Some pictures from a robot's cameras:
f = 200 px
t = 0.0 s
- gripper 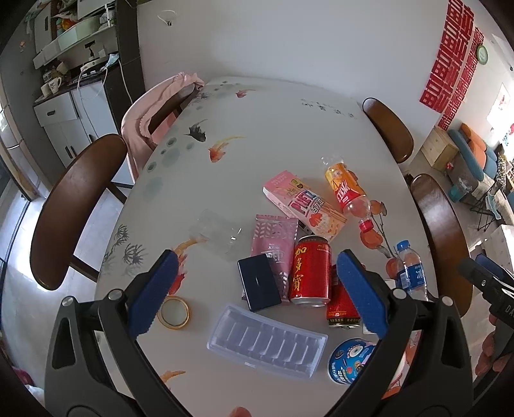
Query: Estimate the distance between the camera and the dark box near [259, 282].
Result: 0.292 m.
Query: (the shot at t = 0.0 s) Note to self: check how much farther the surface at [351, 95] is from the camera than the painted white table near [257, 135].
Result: 0.346 m.
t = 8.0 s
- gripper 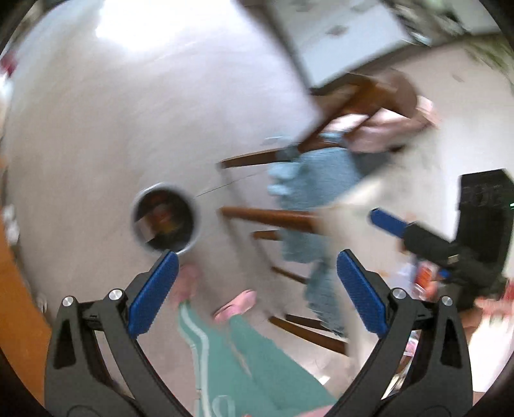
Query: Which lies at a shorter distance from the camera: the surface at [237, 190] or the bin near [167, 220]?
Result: The bin near [167, 220].
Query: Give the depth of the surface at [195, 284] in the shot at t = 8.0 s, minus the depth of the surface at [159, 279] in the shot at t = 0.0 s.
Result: 0.740 m.
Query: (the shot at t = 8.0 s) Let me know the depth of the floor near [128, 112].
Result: 0.699 m.
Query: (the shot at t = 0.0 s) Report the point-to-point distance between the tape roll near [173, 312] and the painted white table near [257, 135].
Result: 0.500 m.
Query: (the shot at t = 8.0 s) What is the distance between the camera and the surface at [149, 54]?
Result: 0.726 m.
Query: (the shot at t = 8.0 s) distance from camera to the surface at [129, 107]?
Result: 0.700 m.
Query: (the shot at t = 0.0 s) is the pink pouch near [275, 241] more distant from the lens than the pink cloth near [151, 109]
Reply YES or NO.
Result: NO.
